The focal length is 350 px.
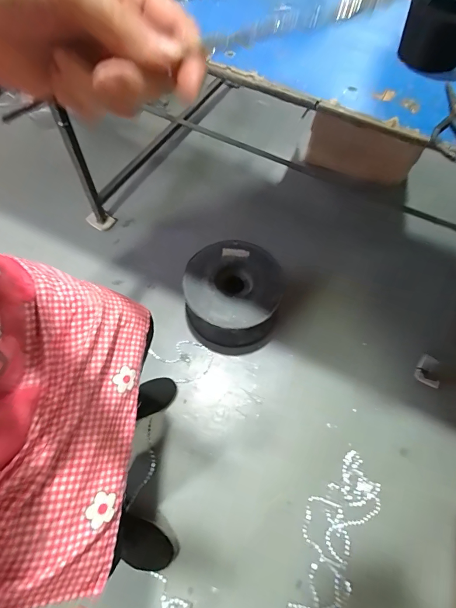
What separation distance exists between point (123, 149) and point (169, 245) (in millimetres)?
518

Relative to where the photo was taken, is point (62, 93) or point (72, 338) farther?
point (72, 338)

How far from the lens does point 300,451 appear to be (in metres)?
0.95

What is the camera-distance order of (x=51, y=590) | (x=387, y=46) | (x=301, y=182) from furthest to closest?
(x=301, y=182) → (x=387, y=46) → (x=51, y=590)

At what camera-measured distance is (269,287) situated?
103.0 cm

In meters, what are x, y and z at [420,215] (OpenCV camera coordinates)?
(0.718, -0.333, 1.300)

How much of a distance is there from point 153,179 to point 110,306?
3.416 feet

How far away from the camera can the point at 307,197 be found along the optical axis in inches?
57.41

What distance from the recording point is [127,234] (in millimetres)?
1328

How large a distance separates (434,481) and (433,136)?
856 mm

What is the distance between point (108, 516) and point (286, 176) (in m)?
1.35

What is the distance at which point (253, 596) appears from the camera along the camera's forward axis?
81.0 centimetres

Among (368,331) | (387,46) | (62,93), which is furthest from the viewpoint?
(368,331)

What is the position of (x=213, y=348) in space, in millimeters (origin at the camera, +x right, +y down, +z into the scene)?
(-43, 134, 1069)

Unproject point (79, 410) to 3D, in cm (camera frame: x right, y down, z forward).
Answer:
(-19.6, 14.0, 47.4)

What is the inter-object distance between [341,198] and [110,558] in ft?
4.48

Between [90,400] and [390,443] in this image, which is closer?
[90,400]

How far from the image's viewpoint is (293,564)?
84.3cm

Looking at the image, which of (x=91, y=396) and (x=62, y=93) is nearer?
(x=62, y=93)

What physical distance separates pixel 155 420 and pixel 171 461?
0.11 meters

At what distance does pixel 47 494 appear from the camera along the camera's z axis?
43.3 cm

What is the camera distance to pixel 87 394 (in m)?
0.49

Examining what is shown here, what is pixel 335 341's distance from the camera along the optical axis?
108.6 centimetres
